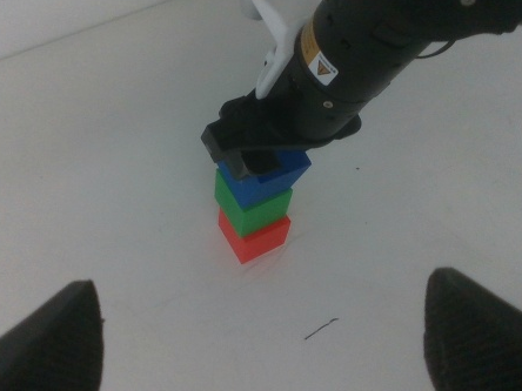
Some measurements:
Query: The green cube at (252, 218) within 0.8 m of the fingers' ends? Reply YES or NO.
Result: YES
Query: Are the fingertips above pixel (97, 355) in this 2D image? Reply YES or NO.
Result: YES
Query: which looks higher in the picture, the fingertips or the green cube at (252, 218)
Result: the green cube at (252, 218)
